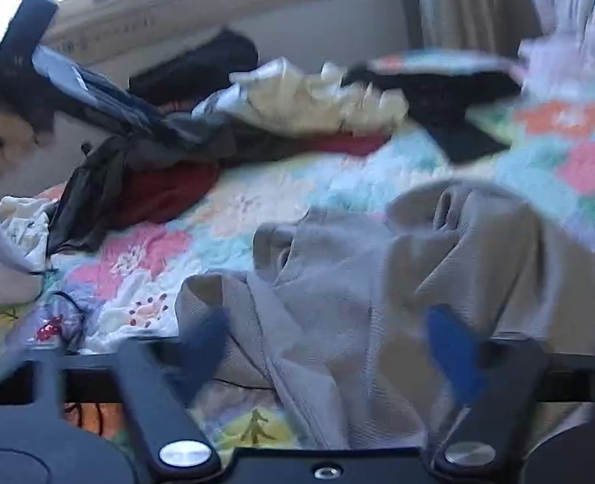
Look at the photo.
Query: As seen in the photo, which lies farther from the camera: the spot at (361, 226) or the spot at (256, 17)?
Result: the spot at (256, 17)
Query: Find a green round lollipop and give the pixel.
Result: I can't tell, because I don't see any green round lollipop.
Query: Can you estimate how far the spot at (39, 317) is from the spot at (450, 124)? Roughly is fine.
Result: 26in
